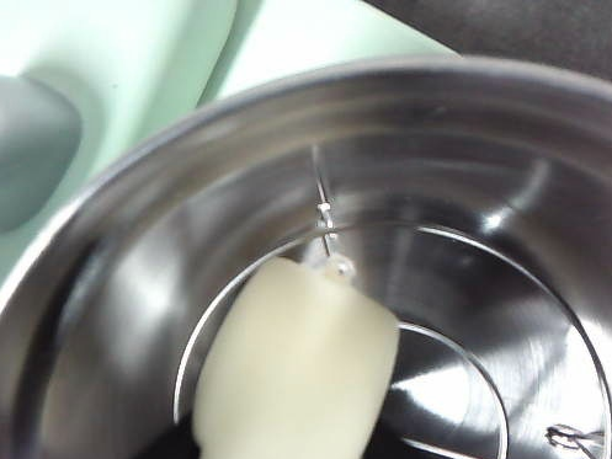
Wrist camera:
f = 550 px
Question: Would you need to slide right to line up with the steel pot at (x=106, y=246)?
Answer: no

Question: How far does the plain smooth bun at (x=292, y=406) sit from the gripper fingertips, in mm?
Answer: Approximately 33 mm.

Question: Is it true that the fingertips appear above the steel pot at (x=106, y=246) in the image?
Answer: No.

